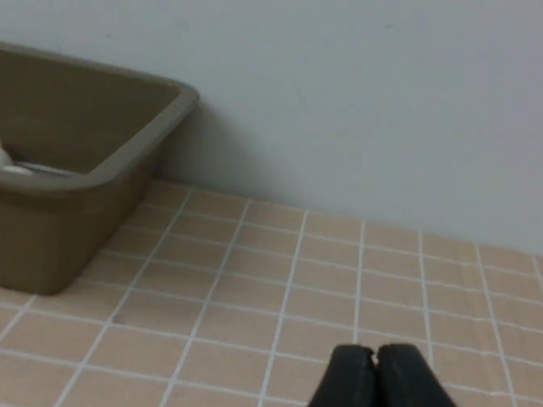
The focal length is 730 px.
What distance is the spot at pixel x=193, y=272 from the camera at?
The depth is 496 millimetres.
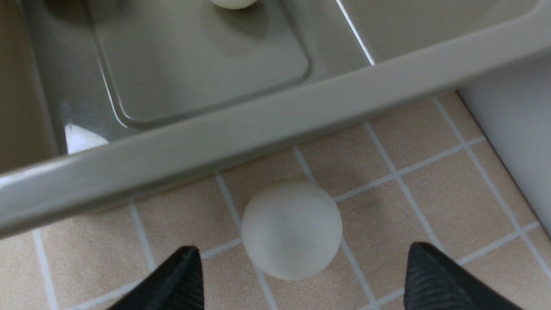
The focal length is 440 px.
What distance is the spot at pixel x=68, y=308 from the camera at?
The depth is 171 millimetres.
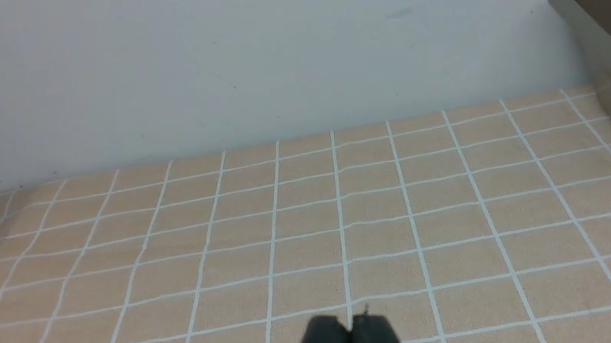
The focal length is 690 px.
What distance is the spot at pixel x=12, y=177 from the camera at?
The depth is 642 millimetres.
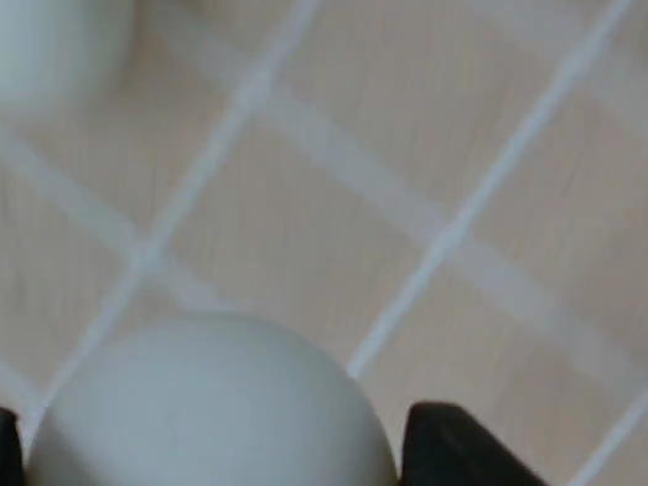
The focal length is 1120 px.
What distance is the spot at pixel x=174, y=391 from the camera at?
The depth is 108 millimetres.
